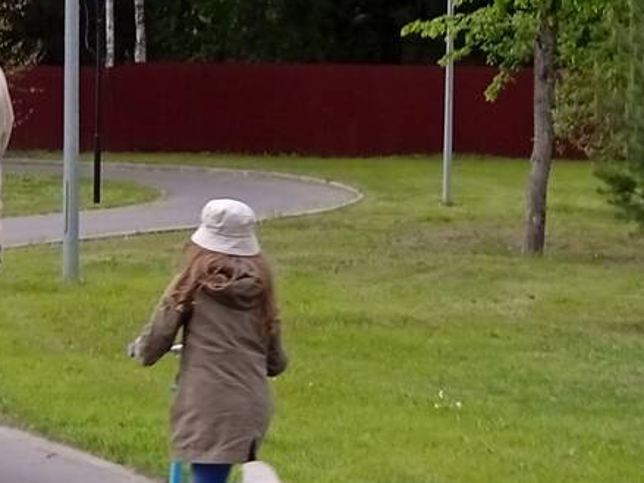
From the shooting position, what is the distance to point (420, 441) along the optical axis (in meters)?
10.4

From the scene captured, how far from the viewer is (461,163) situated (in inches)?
1855

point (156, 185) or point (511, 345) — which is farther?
point (156, 185)

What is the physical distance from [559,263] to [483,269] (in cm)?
167

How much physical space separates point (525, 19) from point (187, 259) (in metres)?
17.7

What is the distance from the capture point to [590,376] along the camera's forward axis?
43.7 ft

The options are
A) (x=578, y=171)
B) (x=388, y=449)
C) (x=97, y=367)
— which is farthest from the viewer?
(x=578, y=171)

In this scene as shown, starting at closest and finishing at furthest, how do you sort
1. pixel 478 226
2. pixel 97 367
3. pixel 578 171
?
1. pixel 97 367
2. pixel 478 226
3. pixel 578 171

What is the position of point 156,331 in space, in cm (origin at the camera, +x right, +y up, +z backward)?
(-54, -29, -651)

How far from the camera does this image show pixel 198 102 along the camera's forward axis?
50873 millimetres

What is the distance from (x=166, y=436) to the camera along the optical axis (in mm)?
10026

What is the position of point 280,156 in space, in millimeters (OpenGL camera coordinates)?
(-1031, 2136, -50281)

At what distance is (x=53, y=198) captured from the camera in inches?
1323

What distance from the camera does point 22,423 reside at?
1051cm

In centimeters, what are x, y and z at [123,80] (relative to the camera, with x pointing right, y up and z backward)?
(-505, 413, -5088)

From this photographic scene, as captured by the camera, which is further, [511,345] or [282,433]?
[511,345]

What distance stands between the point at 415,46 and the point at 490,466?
46.7 m

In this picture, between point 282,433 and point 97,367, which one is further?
point 97,367

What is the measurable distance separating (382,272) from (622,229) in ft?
27.9

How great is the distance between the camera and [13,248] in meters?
22.9

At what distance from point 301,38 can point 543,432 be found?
1767 inches

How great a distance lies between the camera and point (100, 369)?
1266cm

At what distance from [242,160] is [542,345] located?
110 feet
